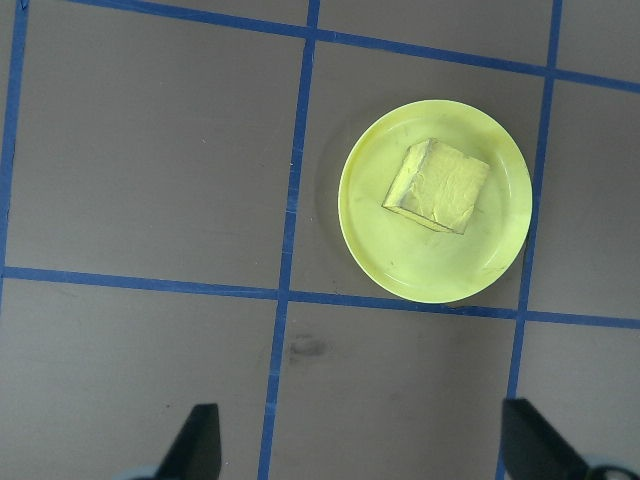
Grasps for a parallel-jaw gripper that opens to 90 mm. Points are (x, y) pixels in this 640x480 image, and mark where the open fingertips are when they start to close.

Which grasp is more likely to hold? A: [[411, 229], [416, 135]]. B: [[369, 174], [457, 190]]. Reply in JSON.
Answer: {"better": "A", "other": "finger_hits_object"}

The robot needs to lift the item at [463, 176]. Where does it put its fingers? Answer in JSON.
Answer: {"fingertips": [[423, 137], [442, 238]]}

